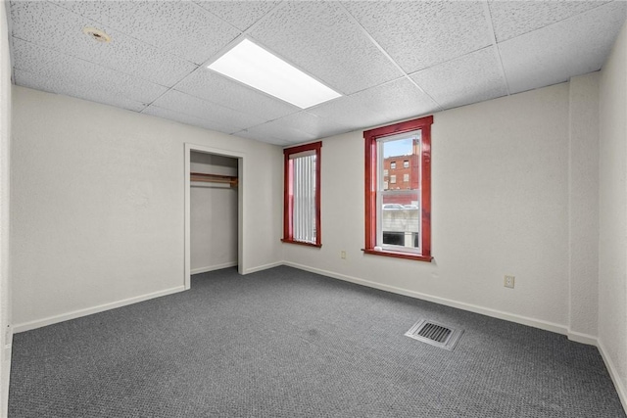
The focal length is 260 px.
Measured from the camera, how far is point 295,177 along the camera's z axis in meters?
4.95

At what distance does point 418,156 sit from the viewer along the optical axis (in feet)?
11.0

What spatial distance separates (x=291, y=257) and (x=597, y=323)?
393 centimetres

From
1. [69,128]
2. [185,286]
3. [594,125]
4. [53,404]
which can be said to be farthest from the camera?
[185,286]

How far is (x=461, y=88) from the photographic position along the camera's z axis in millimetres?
2512

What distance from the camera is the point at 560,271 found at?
241cm

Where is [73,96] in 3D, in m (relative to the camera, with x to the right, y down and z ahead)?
(-2.50, -1.18, 2.71)

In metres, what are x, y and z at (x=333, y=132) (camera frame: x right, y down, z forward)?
(0.31, -1.19, 4.03)

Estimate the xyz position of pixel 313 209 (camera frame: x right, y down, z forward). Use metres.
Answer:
(-0.01, 0.00, 4.63)

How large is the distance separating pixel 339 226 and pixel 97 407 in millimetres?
3255

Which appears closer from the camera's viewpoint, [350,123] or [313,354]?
[313,354]

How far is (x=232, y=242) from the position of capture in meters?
5.00

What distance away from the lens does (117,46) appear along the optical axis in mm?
1856

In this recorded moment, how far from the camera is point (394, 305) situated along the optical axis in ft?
10.1

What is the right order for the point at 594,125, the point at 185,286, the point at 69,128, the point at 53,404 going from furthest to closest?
the point at 185,286 → the point at 69,128 → the point at 594,125 → the point at 53,404

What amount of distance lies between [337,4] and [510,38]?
1.23m

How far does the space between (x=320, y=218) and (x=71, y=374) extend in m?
3.32

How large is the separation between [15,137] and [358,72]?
3.22 m

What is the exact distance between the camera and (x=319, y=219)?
14.5 ft

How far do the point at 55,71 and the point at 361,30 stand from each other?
8.40 feet

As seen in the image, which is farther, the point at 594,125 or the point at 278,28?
the point at 594,125

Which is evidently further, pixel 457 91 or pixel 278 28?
pixel 457 91

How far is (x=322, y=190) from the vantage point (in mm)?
4355
